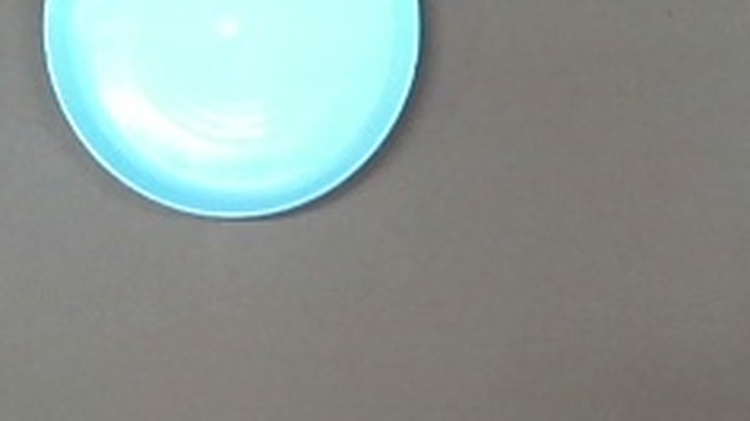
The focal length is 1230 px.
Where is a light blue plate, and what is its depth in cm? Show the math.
Pixel: (229, 14)
Edge pixels: (45, 26), (419, 26)
Size in the image = 419 − 45 = 374 px
Real size ≈ 18.6 cm
Distance = focal length × real size ÷ size in the image = 1230 × 18.6 ÷ 374 = 61.2 cm
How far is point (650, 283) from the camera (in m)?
0.63
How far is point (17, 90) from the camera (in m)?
0.62
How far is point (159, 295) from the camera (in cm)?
63.0
